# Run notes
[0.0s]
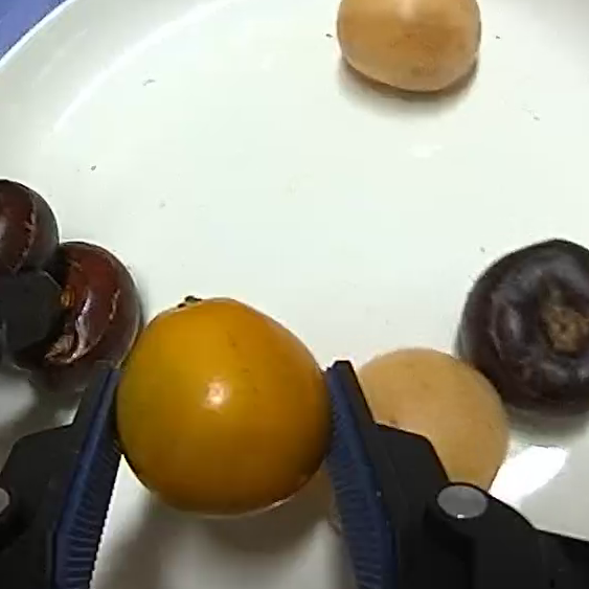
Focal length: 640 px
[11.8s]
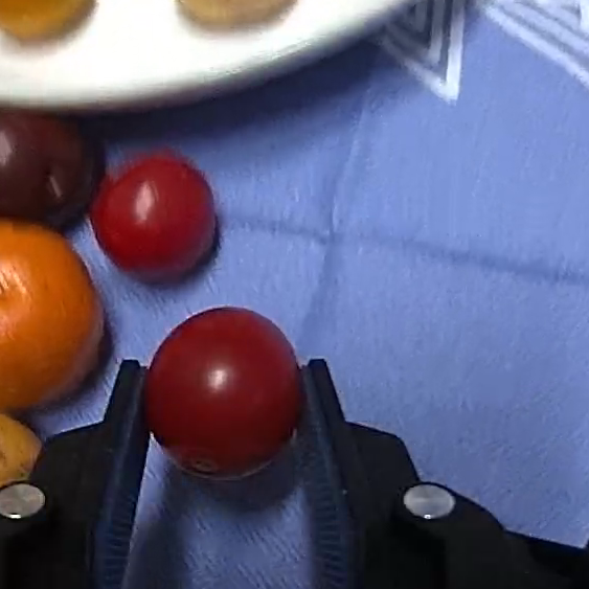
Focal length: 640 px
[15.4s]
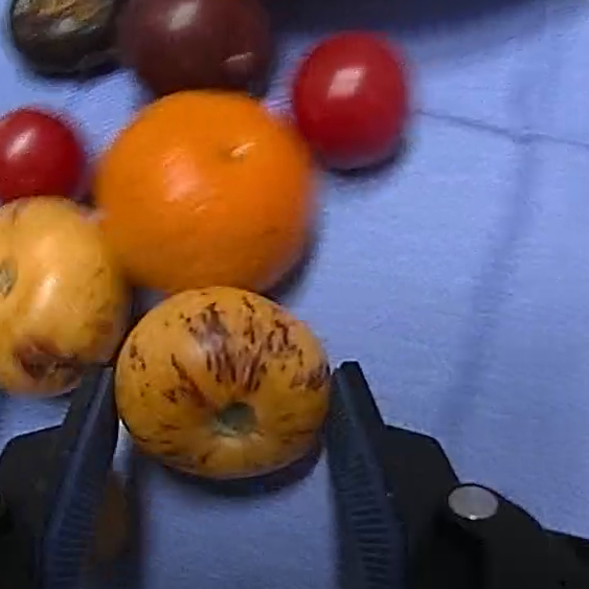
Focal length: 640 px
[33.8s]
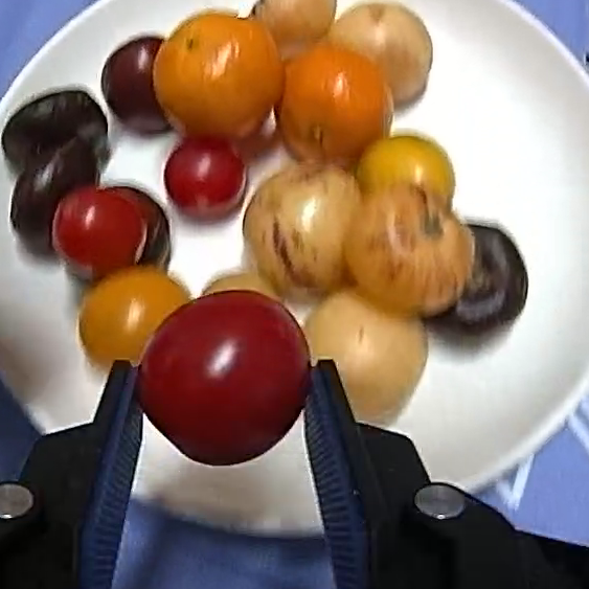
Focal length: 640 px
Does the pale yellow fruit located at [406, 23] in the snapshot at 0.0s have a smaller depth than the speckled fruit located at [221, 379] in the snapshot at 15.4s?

No

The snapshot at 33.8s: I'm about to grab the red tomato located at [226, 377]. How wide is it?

Approx. 32 mm

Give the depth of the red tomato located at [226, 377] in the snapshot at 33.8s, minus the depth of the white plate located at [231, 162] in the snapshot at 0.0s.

-98 mm

